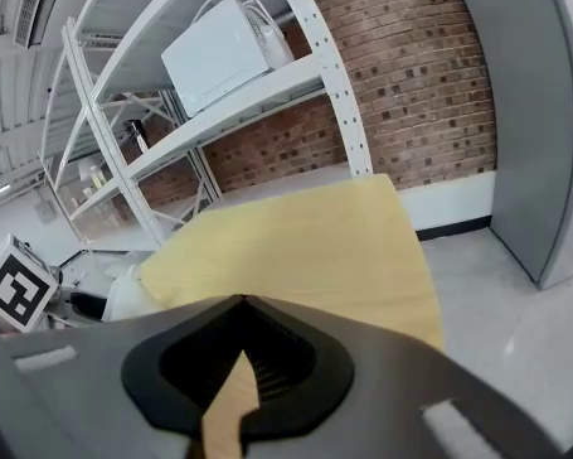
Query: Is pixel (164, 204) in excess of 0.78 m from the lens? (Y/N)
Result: Y
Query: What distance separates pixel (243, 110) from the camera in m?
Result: 0.41 m
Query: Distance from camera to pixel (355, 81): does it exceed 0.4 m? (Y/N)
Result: Y
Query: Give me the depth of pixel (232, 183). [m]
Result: 1.28 m
